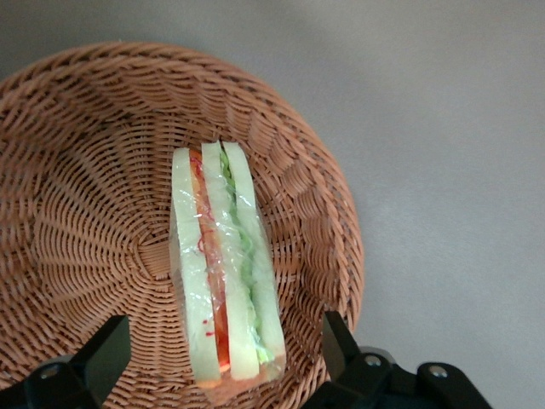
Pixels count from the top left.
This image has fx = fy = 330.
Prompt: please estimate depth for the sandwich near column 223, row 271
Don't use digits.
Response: sixteen centimetres

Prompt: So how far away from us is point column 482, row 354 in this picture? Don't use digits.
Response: twenty-eight centimetres

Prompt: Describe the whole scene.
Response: A round woven brown basket sits on a plain grey surface, partly cut off at the left edge. Inside it, toward the right, is a white-bread sandwich in clear wrapping with red and green fillings showing. Two black gripper fingers reach in from the bottom of the picture.

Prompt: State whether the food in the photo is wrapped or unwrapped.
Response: Wrapped in clear plastic

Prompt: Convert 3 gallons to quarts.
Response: 3 gallons is 12 quarts.

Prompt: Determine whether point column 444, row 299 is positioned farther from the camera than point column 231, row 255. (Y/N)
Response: Y

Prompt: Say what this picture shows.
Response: A sandwich in clear wrapping lies in a round brown wicker basket, with two black gripper fingers at the bottom of the view.

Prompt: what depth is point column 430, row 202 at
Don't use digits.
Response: twenty-six centimetres

